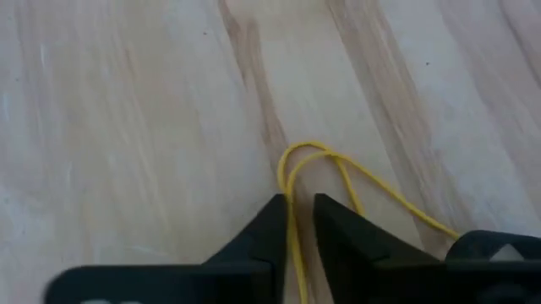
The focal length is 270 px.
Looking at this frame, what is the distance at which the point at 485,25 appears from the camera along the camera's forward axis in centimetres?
11.0

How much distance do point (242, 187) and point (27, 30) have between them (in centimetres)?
11.4

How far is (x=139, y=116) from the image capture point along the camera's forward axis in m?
0.110

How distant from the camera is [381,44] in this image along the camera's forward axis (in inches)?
4.35

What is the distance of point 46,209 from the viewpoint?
107mm

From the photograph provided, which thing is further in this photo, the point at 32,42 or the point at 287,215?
the point at 32,42

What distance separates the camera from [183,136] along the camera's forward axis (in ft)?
0.356

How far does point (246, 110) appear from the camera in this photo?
0.109 m

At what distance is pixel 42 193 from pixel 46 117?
31 mm

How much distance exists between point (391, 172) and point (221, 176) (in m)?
0.065

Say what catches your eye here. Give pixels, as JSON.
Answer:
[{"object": "thin yellow rubber band", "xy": [312, 156]}]

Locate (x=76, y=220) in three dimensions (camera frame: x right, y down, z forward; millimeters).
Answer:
(-77, 26, 106)

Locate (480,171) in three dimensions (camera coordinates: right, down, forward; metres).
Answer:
(0.076, 0.006, 0.099)

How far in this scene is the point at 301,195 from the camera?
105 millimetres

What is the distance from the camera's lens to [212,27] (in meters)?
0.113
